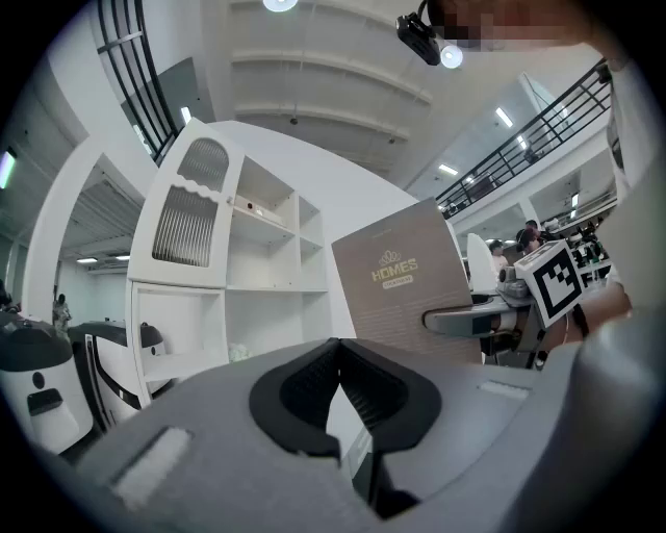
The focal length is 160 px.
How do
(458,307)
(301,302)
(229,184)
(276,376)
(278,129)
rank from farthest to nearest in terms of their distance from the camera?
(278,129) → (301,302) → (229,184) → (458,307) → (276,376)

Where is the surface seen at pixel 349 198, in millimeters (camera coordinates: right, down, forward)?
(145, -690, 1562)

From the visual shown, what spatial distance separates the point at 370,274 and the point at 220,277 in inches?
19.13

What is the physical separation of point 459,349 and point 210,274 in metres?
0.62

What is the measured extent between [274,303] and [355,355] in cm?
108.5

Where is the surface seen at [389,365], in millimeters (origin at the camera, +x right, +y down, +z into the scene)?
(28, 52, 70)

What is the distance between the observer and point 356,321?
0.793 feet

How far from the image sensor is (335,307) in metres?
1.05

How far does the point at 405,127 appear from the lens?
339.0cm

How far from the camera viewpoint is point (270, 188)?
881mm

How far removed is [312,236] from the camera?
1182 millimetres

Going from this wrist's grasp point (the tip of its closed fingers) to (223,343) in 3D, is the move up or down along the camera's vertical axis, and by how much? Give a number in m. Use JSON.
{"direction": "down", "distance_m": 0.207}

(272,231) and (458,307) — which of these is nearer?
(458,307)

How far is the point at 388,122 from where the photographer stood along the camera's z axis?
3.38 meters

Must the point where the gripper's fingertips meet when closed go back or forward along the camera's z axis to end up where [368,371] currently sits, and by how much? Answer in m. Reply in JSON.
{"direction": "back", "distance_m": 0.035}

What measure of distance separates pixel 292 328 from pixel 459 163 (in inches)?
259.92

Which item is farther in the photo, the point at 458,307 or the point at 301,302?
the point at 301,302

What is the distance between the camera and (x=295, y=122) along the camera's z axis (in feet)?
10.43

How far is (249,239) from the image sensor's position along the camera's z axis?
856 mm

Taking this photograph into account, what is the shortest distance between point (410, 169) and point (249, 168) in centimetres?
563.6

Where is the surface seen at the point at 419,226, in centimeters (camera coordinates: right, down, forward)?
(11.3, -5.1, 19.3)

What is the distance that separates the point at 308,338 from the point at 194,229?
99.2 centimetres

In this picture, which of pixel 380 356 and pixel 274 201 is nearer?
pixel 380 356

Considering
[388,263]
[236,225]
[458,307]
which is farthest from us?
[236,225]

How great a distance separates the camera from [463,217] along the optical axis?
137.16 inches

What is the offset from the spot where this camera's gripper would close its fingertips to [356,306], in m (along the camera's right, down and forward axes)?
(0.025, 0.013, 0.132)

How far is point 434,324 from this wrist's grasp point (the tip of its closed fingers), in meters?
0.13
